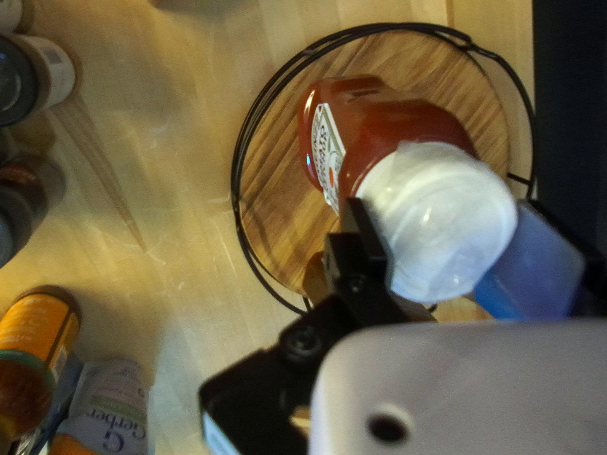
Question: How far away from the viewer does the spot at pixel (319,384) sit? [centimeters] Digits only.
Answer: 8.7

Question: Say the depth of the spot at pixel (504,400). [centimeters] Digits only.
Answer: 7.6

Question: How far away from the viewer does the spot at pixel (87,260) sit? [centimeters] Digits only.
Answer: 34.8

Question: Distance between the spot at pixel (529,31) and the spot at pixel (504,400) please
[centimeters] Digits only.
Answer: 38.4

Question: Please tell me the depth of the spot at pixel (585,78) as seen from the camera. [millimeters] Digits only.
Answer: 542

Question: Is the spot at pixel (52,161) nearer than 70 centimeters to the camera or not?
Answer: yes

